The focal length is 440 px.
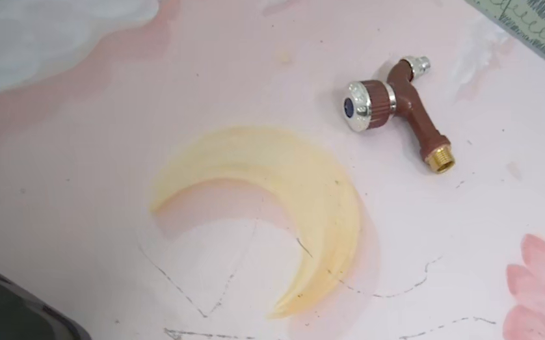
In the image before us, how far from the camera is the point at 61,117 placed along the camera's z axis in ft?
1.210

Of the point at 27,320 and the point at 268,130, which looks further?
the point at 268,130

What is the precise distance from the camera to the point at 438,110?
40.6cm

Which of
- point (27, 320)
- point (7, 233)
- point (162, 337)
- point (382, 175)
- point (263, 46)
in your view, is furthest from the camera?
point (263, 46)

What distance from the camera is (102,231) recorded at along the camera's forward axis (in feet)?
1.067

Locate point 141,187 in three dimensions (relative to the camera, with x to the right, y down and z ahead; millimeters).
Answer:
(-88, 14, 344)

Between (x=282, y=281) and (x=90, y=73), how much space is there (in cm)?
21.4

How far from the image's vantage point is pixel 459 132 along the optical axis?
395 mm

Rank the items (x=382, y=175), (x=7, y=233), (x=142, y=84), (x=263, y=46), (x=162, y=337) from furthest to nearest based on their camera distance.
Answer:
(x=263, y=46) → (x=142, y=84) → (x=382, y=175) → (x=7, y=233) → (x=162, y=337)

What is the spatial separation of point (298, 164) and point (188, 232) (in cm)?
9.8

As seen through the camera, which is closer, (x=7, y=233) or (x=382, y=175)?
(x=7, y=233)

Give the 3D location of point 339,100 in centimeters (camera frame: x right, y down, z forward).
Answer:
(6.3, -5.8, 40.1)

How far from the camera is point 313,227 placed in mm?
335

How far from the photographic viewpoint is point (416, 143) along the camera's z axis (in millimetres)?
383

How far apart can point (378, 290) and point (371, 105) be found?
139 millimetres

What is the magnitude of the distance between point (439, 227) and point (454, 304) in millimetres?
62

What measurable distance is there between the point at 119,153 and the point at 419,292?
24.0 centimetres

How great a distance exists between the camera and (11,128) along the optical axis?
361 mm

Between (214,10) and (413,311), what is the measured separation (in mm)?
306

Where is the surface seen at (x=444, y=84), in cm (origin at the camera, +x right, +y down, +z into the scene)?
(17.2, -8.0, 42.4)

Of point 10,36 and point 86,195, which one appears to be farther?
point 10,36

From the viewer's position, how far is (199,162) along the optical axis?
1.174ft

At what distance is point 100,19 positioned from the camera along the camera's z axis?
0.421 metres
